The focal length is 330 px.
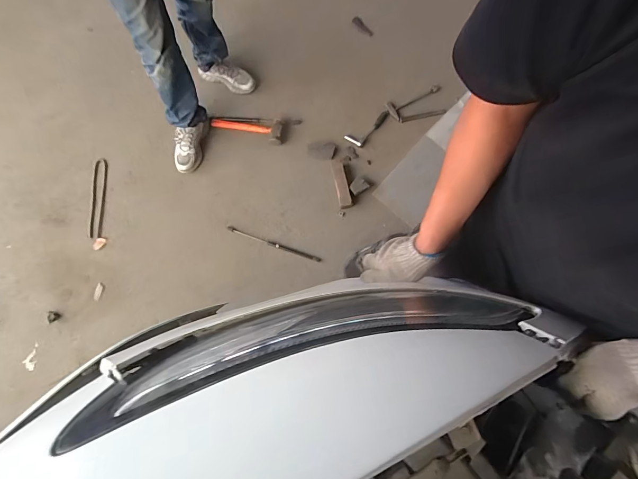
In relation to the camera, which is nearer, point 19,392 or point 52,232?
point 19,392

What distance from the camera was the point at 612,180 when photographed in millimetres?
248

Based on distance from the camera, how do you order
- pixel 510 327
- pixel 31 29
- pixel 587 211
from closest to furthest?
pixel 587 211, pixel 510 327, pixel 31 29

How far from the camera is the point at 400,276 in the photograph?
49.9 centimetres

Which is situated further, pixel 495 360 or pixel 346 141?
pixel 346 141

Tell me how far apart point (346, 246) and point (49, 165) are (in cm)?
133.0

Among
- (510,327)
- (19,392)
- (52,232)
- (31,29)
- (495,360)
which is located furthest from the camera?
(31,29)

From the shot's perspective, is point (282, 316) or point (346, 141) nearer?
point (282, 316)

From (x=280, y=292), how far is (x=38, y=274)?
968mm

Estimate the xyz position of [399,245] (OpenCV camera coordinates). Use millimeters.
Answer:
(129, 9, 526)

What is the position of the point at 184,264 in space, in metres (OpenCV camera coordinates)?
(-0.523, 0.097, 1.305)

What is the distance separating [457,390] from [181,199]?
1.29m

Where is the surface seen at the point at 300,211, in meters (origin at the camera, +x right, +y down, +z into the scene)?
(-0.074, -0.115, 1.372)

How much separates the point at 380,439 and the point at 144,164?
4.748ft

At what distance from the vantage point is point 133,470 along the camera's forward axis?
14.49 inches

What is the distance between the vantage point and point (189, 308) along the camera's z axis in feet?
4.09

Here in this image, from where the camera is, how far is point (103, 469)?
1.247ft

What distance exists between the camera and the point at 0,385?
4.077 feet

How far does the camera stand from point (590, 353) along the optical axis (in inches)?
15.74

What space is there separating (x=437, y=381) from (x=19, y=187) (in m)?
1.84

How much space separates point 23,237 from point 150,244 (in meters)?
0.55

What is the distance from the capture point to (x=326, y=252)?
132.4 centimetres

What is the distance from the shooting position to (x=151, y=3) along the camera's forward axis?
968 millimetres
